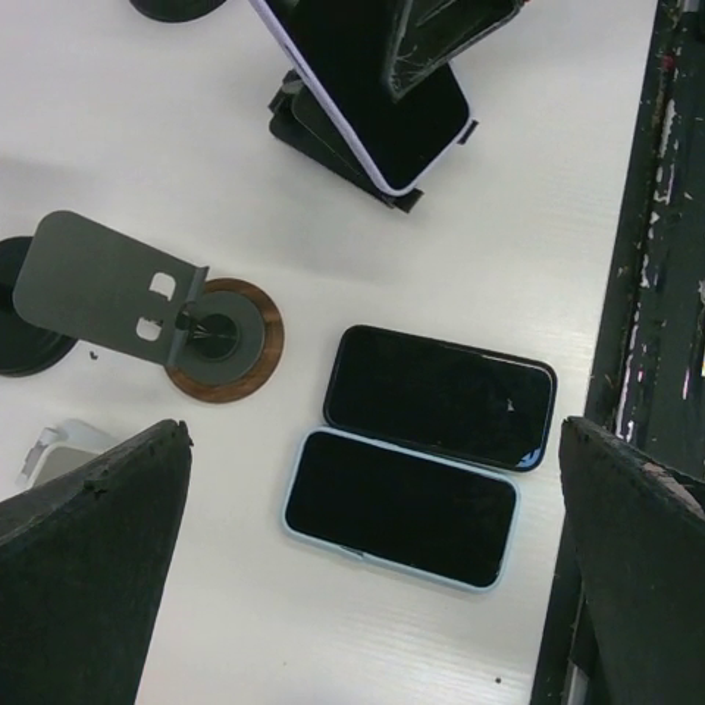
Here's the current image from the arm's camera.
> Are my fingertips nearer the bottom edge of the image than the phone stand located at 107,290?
yes
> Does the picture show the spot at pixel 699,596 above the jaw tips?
no
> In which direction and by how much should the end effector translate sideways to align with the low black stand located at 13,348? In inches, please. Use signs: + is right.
-10.8
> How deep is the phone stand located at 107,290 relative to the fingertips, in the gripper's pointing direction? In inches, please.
7.4
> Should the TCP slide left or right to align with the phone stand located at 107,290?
left
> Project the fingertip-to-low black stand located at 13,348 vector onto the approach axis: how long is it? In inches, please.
9.0
